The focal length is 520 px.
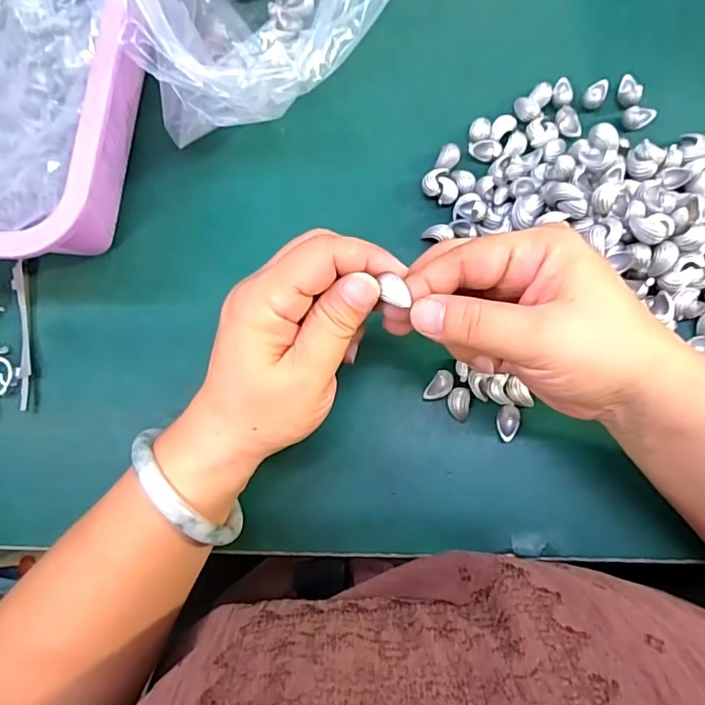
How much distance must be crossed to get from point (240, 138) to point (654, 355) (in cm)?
28.9

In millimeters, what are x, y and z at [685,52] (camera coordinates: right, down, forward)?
(208, -187, 333)

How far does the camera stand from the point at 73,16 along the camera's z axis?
0.337m

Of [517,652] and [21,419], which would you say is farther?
[21,419]

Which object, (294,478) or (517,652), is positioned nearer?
(517,652)

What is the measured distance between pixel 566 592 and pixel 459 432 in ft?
0.367

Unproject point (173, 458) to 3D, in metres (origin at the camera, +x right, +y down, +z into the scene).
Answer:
(-0.081, 0.048, 0.231)

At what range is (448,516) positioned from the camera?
292 millimetres

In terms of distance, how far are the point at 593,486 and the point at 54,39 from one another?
1.380 ft

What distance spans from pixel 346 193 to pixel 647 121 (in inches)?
7.44

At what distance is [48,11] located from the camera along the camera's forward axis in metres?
0.333

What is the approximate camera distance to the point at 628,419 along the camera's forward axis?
8.77 inches

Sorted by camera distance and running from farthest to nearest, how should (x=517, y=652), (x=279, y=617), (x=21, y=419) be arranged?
(x=21, y=419), (x=279, y=617), (x=517, y=652)

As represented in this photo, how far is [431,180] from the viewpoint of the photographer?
32.4 centimetres

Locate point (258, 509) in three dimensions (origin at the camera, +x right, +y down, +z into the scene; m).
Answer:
(-0.055, 0.093, 0.300)

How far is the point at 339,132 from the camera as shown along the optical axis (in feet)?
1.156

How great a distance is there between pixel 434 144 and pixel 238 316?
0.202 metres

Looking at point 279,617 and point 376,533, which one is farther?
point 376,533

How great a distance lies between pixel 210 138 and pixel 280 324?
0.206 m

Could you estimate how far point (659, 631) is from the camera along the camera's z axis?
0.182m

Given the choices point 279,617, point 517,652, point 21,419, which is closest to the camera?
point 517,652

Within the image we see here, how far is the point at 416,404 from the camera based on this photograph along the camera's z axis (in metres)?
0.304

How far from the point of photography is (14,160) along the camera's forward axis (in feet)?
1.059
